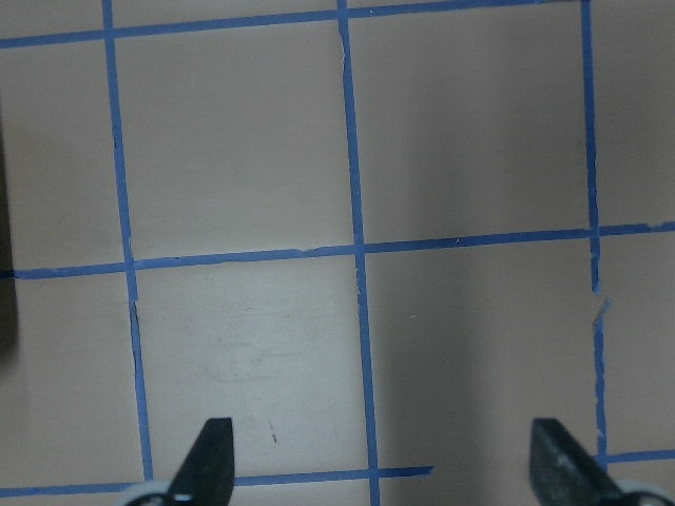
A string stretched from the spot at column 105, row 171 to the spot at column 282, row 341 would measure 10 inches.
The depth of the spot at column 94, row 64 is 20 inches.
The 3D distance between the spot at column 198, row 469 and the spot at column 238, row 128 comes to 17 inches.
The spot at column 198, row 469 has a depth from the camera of 5 inches.
